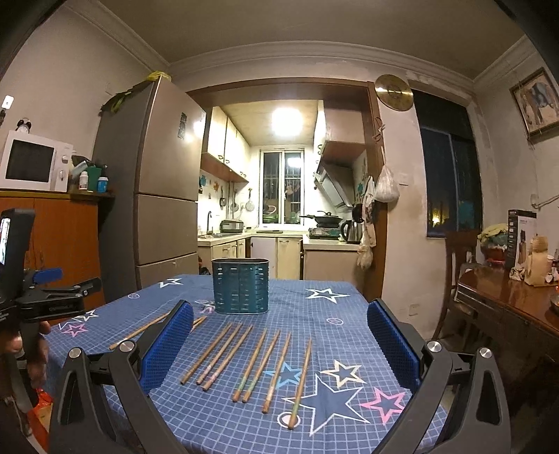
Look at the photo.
How far into the scene is the surface at x=408, y=125, counting from the camera in metres? Leave out the unit. 1.30
What distance is the surface at x=296, y=97 from the camera at in metres? Leave out the unit. 1.58
If I'm looking through this camera, how far away is the surface at x=276, y=115 in metres? Leave out the unit. 2.43
Give me the range from the camera to the surface at x=376, y=260. In metres, please. Leave out the unit. 1.46
What distance is the surface at x=425, y=93 from the camera at in metres? Leave out the unit. 1.34
Tell me the distance from the viewpoint to the surface at x=356, y=177. In metres, please. Leave out the unit. 2.13
